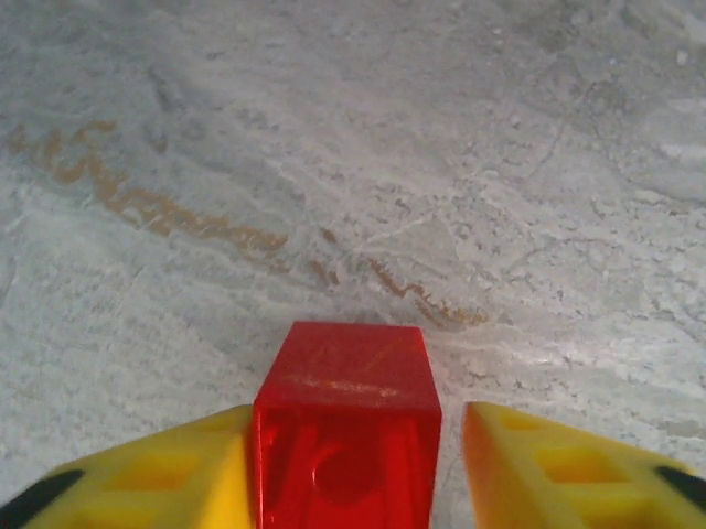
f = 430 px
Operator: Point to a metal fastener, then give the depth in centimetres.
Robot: I can't spot any metal fastener.
Operator: What's the depth of the surface at <451, 281> in this frame?
Robot: 10.9 centimetres.
Operator: How far back from the lens is the surface at <22, 449>?
Robot: 12.7 centimetres.
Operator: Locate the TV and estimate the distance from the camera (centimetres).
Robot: This image doesn't seem to have a TV in it.
